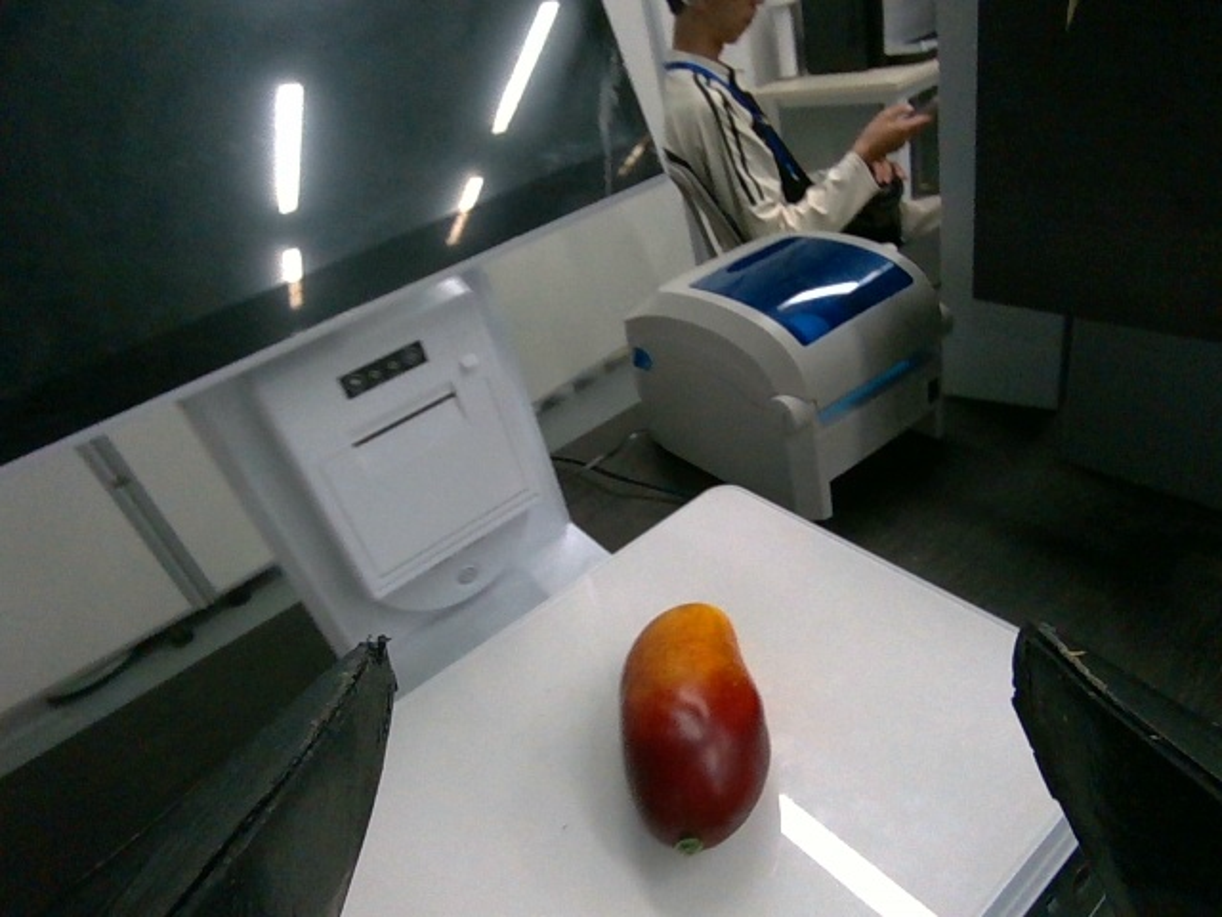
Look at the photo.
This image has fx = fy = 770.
[request] How wide is the mango seen at (695, 725) where the fingers would close on it? Answer in a sentence.
[reply] The physical width of the mango seen at (695, 725) comes out to 6.1 cm.
[request] How far does the camera sit from the mango seen at (695, 725)? Answer in a sentence.
[reply] The mango seen at (695, 725) appears at a camera distance of 30.9 cm.
[request] Longest visible extent of the mango seen at (695, 725)? Answer in a sentence.
[reply] The true length of the mango seen at (695, 725), not its pixel size, is 10.7 cm.
